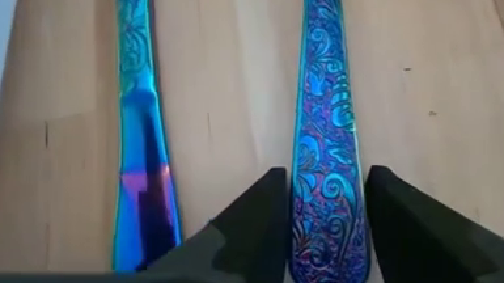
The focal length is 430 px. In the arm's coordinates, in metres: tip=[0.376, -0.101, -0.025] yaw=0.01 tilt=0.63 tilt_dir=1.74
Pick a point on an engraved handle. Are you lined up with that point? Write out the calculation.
Engraved handle: pixel (325, 144)
Going straight down, the gripper lands at: (332, 188)
Error right in the image: about -0.001 m
Error up in the image: about 0.009 m
Image right, in the arm's axes = (cos(yaw), sin(yaw)) = (cos(0.01), sin(0.01)) = (1.000, 0.010)
Image up, in the arm's axes = (-sin(yaw), cos(yaw)) = (-0.010, 1.000)
Move = error right * image right + error up * image up = -0.001 * (1.000, 0.010) + 0.009 * (-0.010, 1.000) = (-0.001, 0.009) m
Target = tip + move = (0.376, -0.101) + (-0.001, 0.009) = (0.375, -0.092) m
Distance to move = sqrt((-0.001)^2 + 0.009^2) = 0.009 m
Lined up (within 0.02 m)? 0.009 < 0.02, so yes
